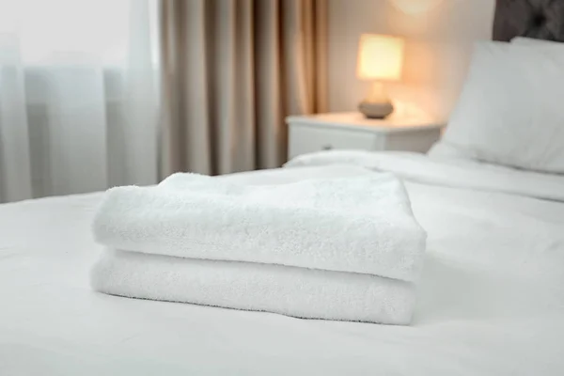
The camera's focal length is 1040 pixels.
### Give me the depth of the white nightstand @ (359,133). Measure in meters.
I'd say 3.570 m.

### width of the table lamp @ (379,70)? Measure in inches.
Maybe 6.3 in.

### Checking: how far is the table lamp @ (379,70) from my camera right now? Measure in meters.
Roughly 3.742 m.

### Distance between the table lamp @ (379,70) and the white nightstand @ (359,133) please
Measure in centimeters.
My estimate is 30.1 cm.

